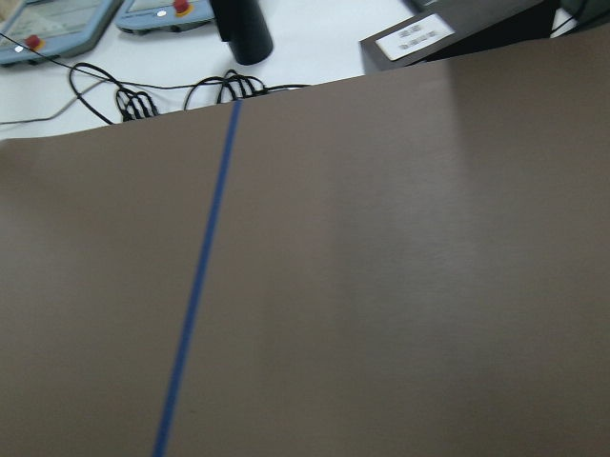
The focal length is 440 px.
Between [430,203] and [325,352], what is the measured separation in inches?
6.09

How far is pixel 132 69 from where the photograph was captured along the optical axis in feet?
2.657

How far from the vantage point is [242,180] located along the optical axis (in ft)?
1.477

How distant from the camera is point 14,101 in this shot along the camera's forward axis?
867 mm

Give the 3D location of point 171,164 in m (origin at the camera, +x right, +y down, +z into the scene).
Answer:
(-0.150, -0.070, 0.491)

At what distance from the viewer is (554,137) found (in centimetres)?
37.9

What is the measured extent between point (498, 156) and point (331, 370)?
0.232 meters

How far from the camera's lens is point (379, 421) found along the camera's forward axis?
302 millimetres

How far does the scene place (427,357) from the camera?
0.316 metres

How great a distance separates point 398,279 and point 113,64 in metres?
0.745

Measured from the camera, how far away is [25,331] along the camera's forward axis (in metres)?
0.424

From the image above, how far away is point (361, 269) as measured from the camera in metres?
0.364

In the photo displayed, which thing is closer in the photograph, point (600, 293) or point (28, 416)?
point (600, 293)

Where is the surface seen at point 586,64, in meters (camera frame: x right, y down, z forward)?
(0.262, -0.152, 0.408)

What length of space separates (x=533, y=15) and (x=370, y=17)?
0.849 feet

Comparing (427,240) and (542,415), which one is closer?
(542,415)

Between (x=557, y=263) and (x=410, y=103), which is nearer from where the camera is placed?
(x=557, y=263)
